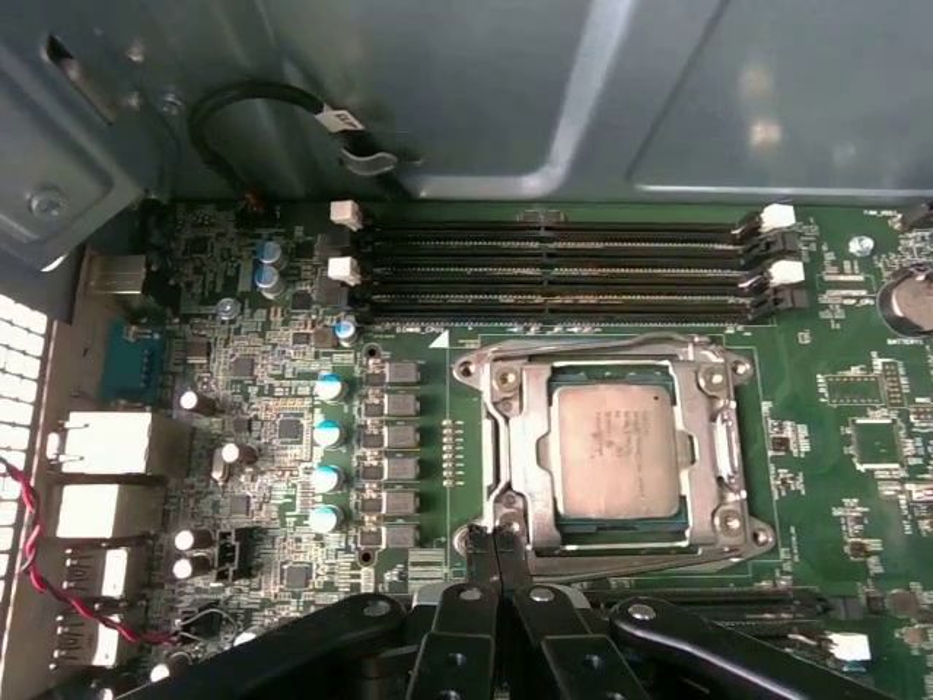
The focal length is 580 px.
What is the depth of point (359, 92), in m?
0.16
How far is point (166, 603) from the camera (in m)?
0.18
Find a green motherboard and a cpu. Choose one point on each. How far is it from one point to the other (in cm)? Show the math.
Green motherboard: pixel (860, 366), depth ~ 20.3 cm
Cpu: pixel (615, 454), depth ~ 18.5 cm
Gap across the image ~ 9.6 cm
Depth gap = 20.3 - 18.5 = 1.8 cm
Total distance = sqrt(gap across the image**2 + depth gap**2) = sqrt(9.6**2 + 1.8**2) = 9.8 cm
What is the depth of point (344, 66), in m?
0.15
